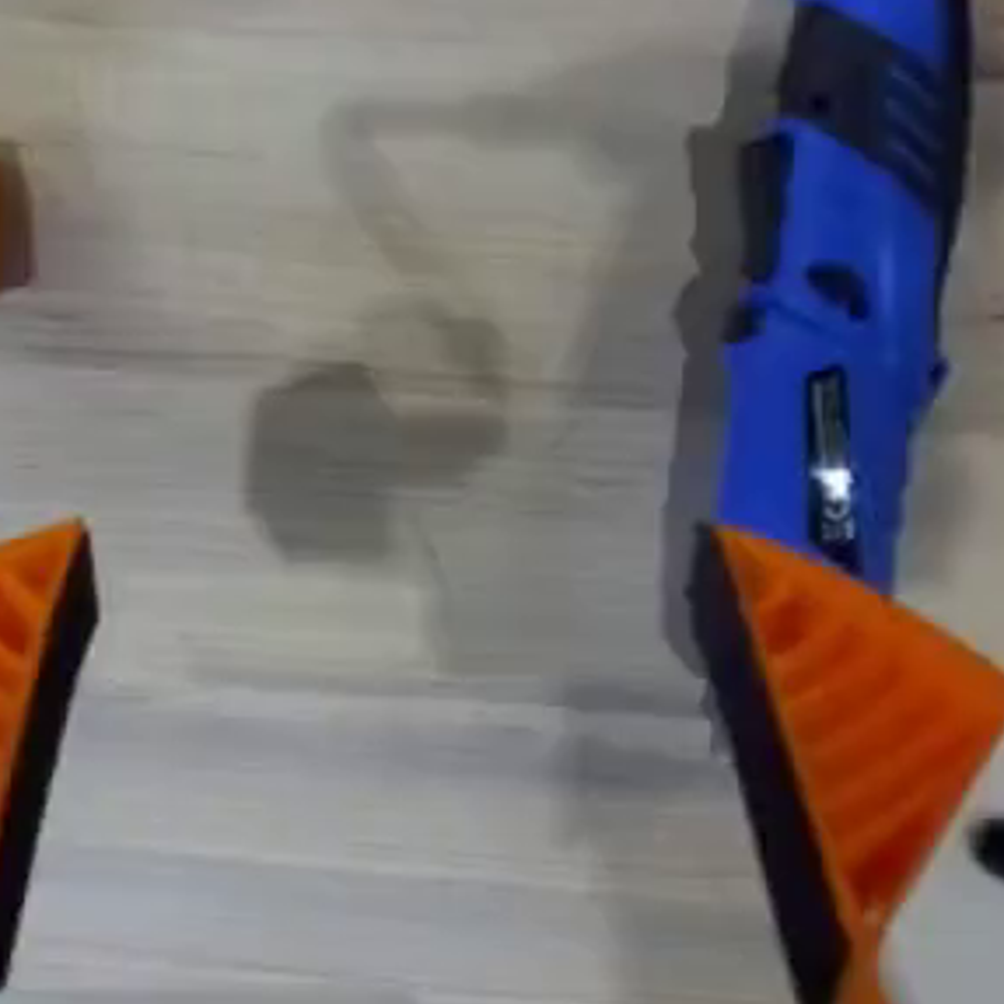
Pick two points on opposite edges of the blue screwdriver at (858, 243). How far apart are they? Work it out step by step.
Actual span ≈ 4.9 cm
Edge pixels: (742, 231), (950, 253)
Apparent span = √((950 − 742)² + (253 − 231)²) = 209 px
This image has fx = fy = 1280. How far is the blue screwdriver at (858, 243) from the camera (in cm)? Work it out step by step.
Distance = focal length × actual span / apparent span = 1280 × 4.9 / 209 = 30.0 cm
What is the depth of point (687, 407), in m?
0.352
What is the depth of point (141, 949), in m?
0.397
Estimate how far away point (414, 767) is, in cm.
37.9
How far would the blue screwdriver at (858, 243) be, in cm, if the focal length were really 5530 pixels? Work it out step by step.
Distance = focal length × actual span / apparent span = 5530 × 4.9 / 209 = 129.7 cm
